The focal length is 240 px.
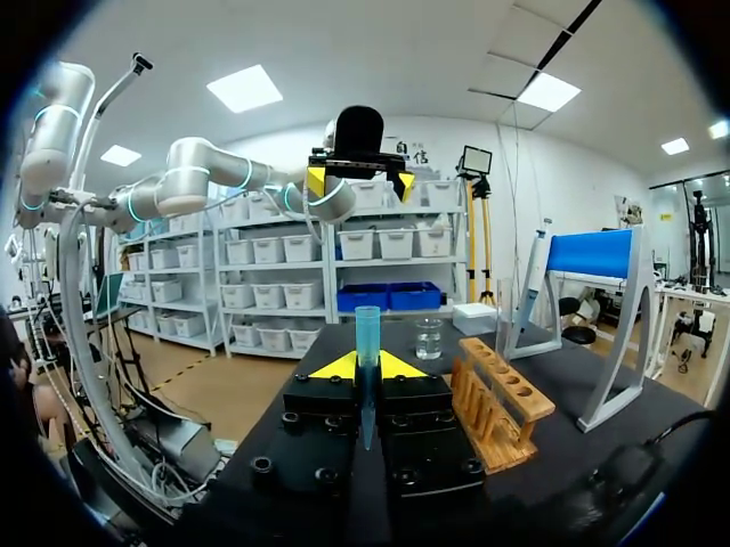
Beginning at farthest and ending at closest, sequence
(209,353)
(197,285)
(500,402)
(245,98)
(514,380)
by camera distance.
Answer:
(197,285) → (209,353) → (245,98) → (500,402) → (514,380)

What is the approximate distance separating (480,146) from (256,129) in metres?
2.737

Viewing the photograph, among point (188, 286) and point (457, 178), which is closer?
point (457, 178)

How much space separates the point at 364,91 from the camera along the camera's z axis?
1949 mm

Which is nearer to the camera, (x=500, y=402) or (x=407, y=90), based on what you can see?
(x=500, y=402)

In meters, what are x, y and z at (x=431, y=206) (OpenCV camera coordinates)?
(0.519, -0.497, 1.936)

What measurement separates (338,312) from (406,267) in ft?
2.953

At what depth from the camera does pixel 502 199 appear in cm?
239.7

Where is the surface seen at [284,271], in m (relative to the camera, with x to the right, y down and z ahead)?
(-0.919, 0.062, 2.490)

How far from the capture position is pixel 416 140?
242.4cm

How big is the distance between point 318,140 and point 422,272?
74.91 inches

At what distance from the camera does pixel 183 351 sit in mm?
2042

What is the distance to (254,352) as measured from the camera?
207.5cm

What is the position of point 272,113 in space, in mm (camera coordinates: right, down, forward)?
(-1091, -1705, 2136)

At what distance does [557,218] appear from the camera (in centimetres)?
236.6

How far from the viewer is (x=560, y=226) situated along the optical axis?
7.763 ft

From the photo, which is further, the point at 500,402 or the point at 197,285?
the point at 197,285

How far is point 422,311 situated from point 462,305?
3.995ft

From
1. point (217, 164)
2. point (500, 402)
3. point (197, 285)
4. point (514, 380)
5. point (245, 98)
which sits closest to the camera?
point (514, 380)

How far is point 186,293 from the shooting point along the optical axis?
8.539ft

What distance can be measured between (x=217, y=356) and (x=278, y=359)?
29.14 inches

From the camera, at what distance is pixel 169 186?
37.9cm

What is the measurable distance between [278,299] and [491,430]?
2101mm
